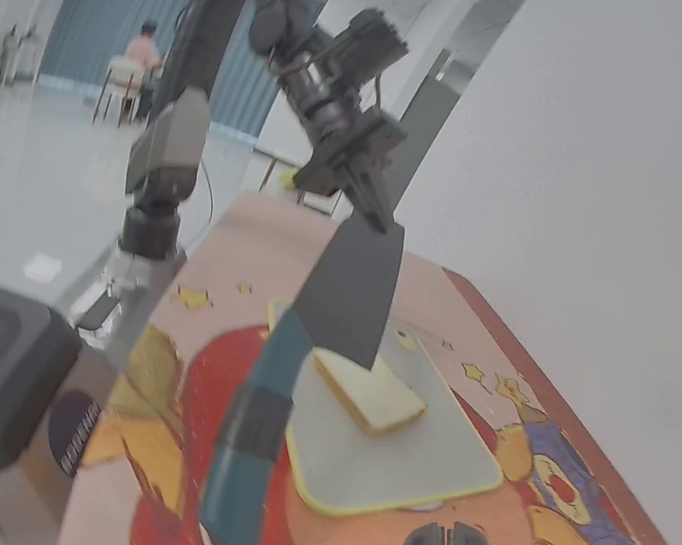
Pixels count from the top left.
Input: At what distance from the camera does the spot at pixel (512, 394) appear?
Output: 0.412 m or so.
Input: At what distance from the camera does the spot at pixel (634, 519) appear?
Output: 0.234 m or so.
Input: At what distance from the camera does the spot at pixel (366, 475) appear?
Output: 0.216 m or so.
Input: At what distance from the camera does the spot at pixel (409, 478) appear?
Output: 0.224 m or so.
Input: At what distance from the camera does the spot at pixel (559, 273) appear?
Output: 0.591 m or so.
